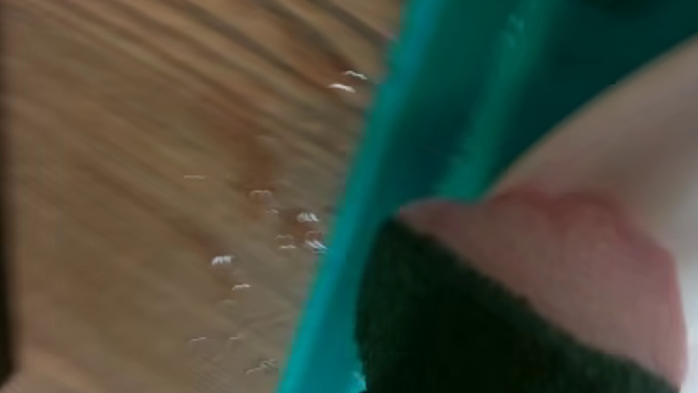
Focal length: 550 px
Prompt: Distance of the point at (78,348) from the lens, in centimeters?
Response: Roughly 18.9 cm.

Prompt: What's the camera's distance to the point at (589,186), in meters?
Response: Estimated at 0.086 m.

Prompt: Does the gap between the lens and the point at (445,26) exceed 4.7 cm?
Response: Yes

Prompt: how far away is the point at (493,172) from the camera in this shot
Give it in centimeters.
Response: 9.8 cm, roughly.

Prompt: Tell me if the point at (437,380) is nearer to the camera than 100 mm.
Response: Yes

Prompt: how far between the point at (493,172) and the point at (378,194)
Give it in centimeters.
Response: Around 2.7 cm, point to point.

